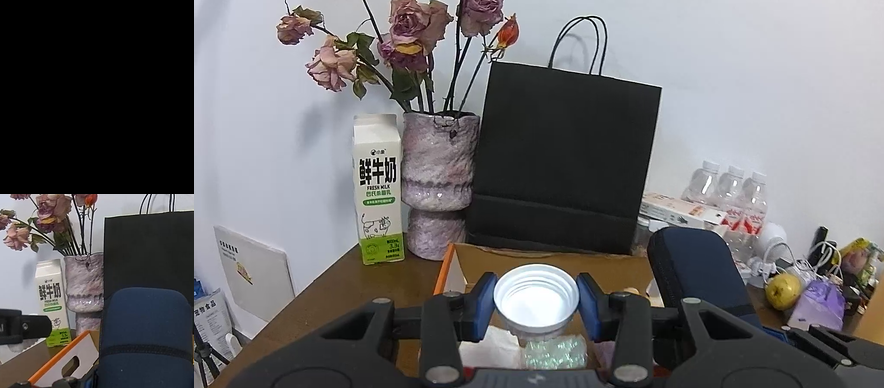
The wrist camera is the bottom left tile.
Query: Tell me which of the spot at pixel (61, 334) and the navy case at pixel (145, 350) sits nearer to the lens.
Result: Looks like the navy case at pixel (145, 350).
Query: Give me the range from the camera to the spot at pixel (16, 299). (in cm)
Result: Roughly 90.8 cm from the viewpoint.
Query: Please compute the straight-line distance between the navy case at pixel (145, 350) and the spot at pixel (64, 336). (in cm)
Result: Straight line: 48.7 cm.
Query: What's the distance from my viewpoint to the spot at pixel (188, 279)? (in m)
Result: It's roughly 0.400 m from the lens.
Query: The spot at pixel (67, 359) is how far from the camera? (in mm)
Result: Estimated at 385 mm.
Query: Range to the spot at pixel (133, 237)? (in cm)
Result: Approximately 46.0 cm.
